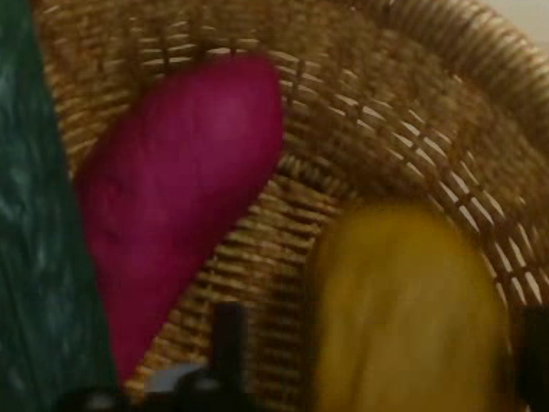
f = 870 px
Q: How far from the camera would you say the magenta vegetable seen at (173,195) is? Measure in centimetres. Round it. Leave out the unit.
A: 25
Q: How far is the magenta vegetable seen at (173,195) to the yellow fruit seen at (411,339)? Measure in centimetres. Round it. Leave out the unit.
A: 8
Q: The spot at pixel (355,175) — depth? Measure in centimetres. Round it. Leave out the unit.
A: 28
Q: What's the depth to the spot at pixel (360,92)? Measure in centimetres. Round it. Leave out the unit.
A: 26
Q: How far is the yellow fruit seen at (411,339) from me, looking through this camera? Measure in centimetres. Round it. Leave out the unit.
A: 21
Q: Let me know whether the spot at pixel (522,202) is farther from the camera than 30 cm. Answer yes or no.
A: no
